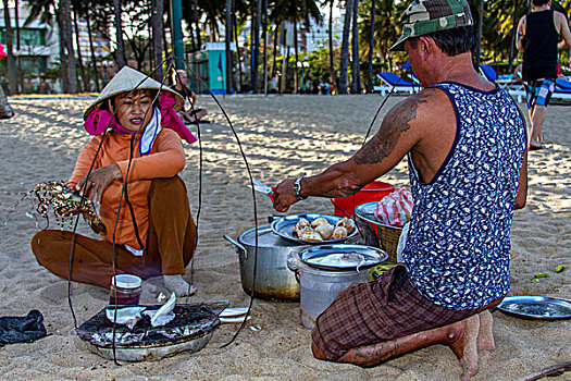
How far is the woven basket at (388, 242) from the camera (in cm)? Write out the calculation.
Edges: (390, 226), (390, 262)
True size ≈ 20.6 cm
Size in pixels = 262 - 226 = 36 px
Focal length ≈ 510 px
Distance from the camera = focal length · true size / size in pixels = 510 · 20.6 / 36 = 291.8 cm
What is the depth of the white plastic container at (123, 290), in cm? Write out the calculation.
Edges: (109, 289), (141, 289)
True size ≈ 15.5 cm
Size in pixels = 141 - 109 = 32 px
Distance from the camera = focal length · true size / size in pixels = 510 · 15.5 / 32 = 247.0 cm
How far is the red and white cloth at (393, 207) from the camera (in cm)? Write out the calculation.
Edges: (400, 187), (400, 227)
True size ≈ 23.2 cm
Size in pixels = 227 - 187 = 40 px
Distance from the camera = focal length · true size / size in pixels = 510 · 23.2 / 40 = 295.8 cm
